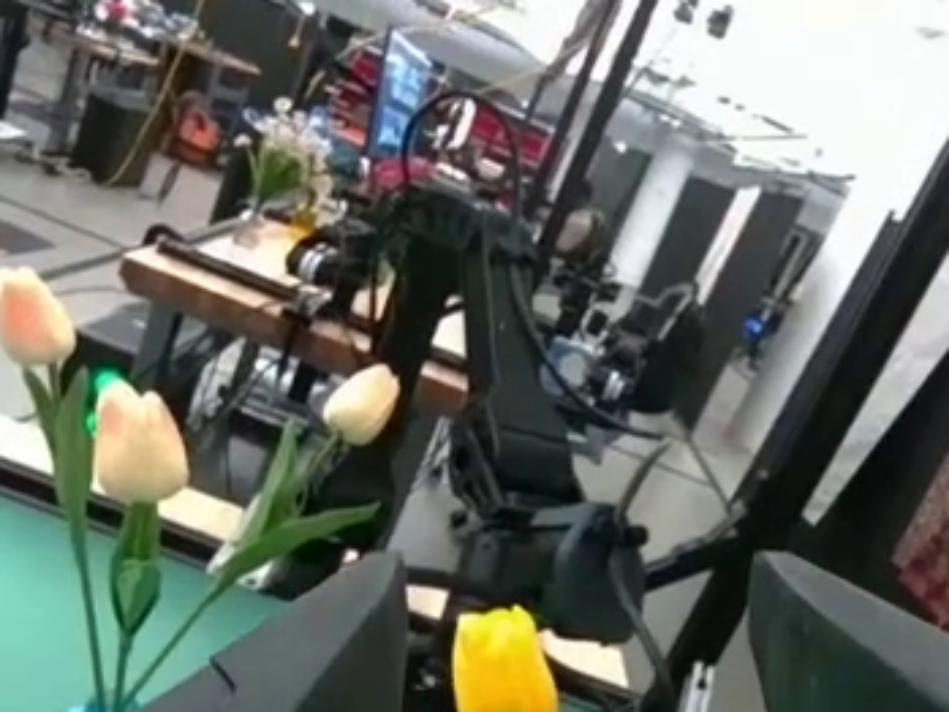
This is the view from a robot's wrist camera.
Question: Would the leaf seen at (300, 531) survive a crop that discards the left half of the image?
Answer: no

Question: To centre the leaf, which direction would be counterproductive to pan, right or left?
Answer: right

